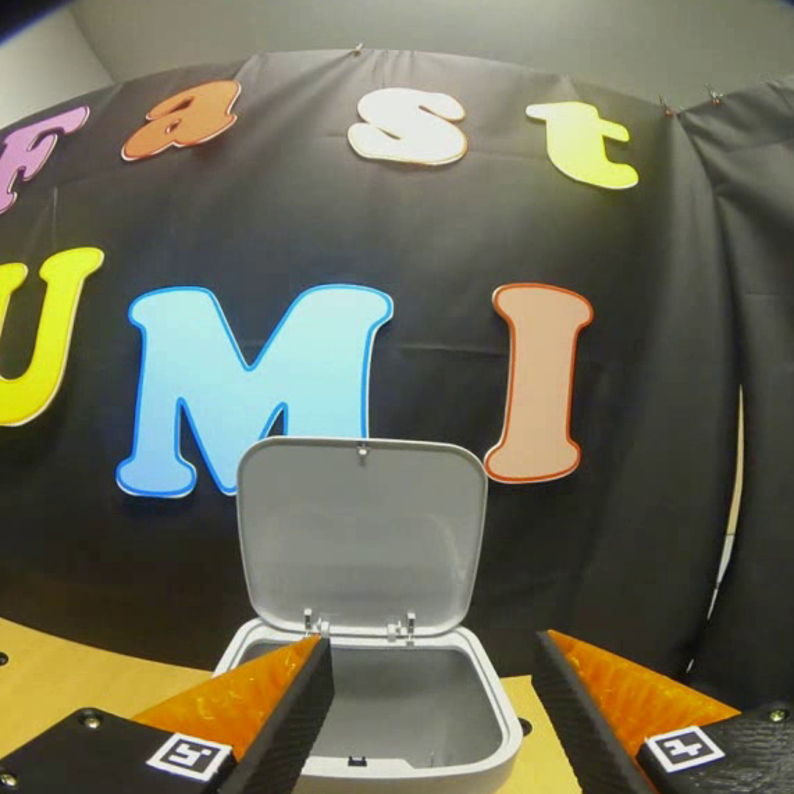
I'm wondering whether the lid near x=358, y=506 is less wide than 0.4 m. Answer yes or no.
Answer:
Yes
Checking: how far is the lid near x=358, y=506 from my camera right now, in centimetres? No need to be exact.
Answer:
Approx. 33 cm
